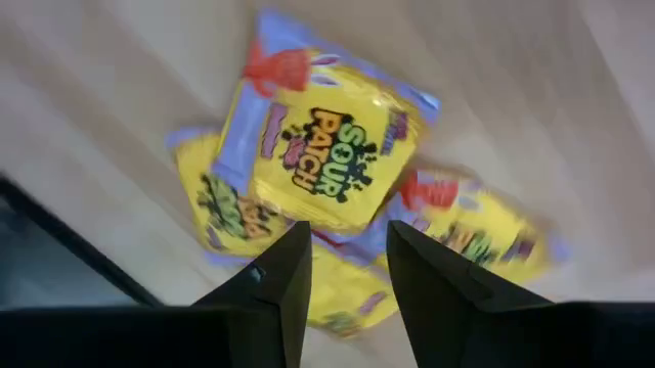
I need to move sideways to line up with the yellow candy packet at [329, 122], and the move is 1.0 centimetres left.
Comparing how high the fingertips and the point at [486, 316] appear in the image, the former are higher.
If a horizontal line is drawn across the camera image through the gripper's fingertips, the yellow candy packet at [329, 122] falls above it.
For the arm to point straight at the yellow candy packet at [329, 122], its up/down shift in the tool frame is 3.1 centimetres up.
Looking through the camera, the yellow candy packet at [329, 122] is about 13.7 centimetres away.
